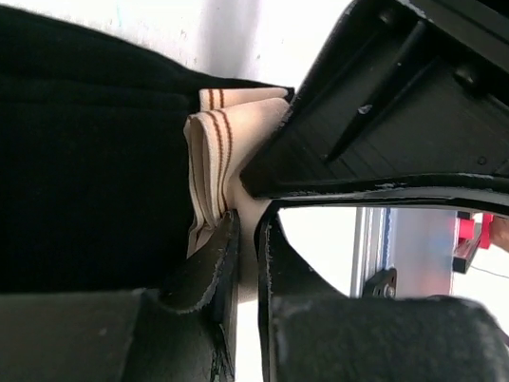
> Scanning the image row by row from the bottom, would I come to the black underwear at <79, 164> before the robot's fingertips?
No.
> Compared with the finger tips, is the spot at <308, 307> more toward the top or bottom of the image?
Bottom.
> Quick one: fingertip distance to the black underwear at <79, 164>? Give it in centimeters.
6.7 centimeters.
